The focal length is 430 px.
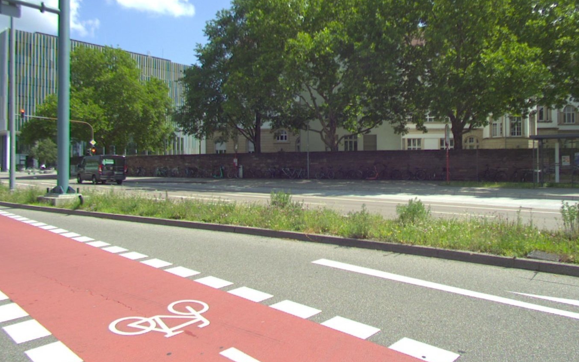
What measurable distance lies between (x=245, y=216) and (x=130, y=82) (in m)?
46.5

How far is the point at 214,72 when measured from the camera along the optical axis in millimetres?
40488

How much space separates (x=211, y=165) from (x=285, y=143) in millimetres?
19154

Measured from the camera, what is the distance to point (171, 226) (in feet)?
30.9

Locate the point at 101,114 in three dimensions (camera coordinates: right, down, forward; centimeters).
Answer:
(-2080, -725, 4892)

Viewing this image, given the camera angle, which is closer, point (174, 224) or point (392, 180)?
point (174, 224)

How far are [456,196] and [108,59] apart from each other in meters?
48.2

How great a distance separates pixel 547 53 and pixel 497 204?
1439cm

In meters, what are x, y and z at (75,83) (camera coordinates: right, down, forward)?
(-27.03, -12.15, 56.03)

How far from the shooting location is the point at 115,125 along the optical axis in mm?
59106

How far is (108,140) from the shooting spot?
180 feet

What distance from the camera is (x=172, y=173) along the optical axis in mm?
44669

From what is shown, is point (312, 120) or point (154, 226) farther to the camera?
point (312, 120)

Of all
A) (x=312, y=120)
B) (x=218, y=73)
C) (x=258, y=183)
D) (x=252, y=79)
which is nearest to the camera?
(x=252, y=79)

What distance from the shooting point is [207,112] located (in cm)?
3461

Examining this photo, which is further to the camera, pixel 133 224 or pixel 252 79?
pixel 252 79

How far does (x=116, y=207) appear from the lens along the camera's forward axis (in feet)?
41.3

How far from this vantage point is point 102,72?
175 feet

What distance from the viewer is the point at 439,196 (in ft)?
65.3

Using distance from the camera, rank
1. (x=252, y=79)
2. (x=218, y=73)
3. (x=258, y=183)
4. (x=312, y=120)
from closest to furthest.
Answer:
(x=252, y=79) → (x=258, y=183) → (x=218, y=73) → (x=312, y=120)

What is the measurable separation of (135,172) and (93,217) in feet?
126

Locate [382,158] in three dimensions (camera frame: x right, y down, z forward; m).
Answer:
(7.04, -1.65, 32.04)

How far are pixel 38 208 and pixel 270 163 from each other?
25.2 metres
